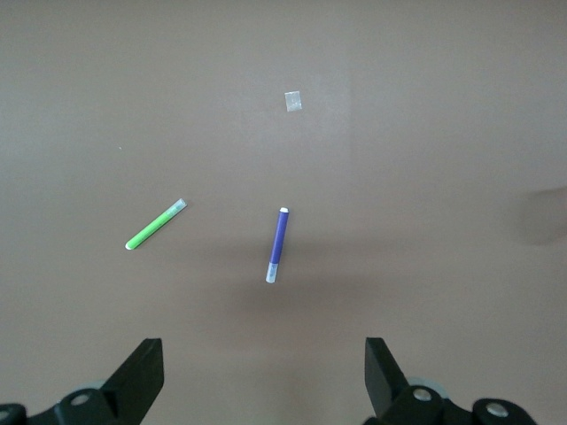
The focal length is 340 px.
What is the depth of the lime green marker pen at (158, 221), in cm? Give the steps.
Real span ~ 13.5 cm
Opposite edges: (126, 249), (184, 201)
Span in the image = sqrt((184 - 126)**2 + (249 - 201)**2) = 75 px
Depth = focal length * real span / span in the image = 340 * 13.5 / 75 = 61.2 cm
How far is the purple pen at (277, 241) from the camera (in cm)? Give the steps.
Real span ~ 13.4 cm
Opposite edges: (269, 283), (285, 208)
Span in the image = sqrt((285 - 269)**2 + (283 - 208)**2) = 77 px
Depth = focal length * real span / span in the image = 340 * 13.4 / 77 = 59.2 cm
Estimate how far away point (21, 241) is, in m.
0.61
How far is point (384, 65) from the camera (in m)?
0.54
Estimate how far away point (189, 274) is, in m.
0.61
